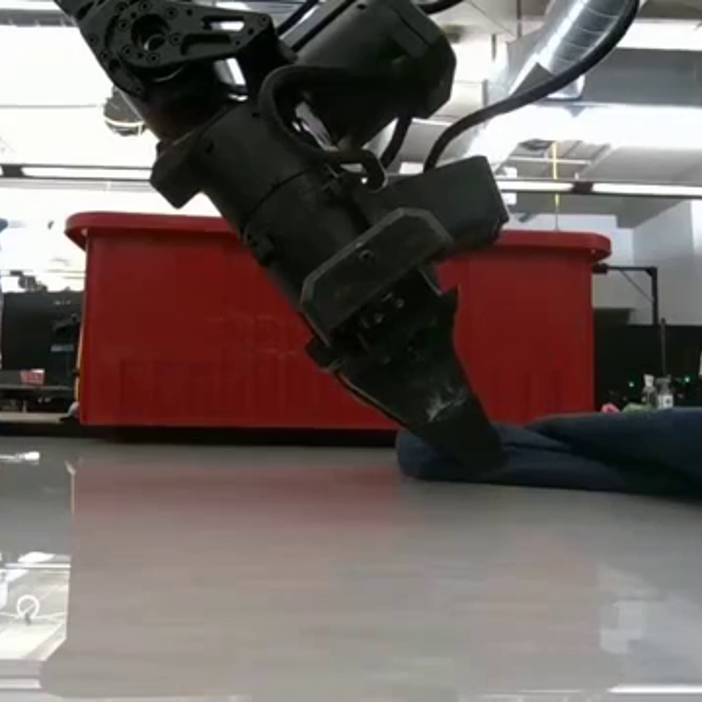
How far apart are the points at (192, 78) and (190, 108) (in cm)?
1.5
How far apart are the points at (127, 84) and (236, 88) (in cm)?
6.8
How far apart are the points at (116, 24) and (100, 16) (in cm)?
0.9
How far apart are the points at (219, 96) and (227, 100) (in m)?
0.011
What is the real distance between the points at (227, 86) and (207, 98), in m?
0.018
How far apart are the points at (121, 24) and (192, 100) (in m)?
0.049
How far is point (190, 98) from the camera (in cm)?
31.0
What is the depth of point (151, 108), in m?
0.314
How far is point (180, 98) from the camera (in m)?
0.307
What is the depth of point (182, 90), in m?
0.307
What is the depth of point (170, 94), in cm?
30.7
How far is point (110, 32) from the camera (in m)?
0.309
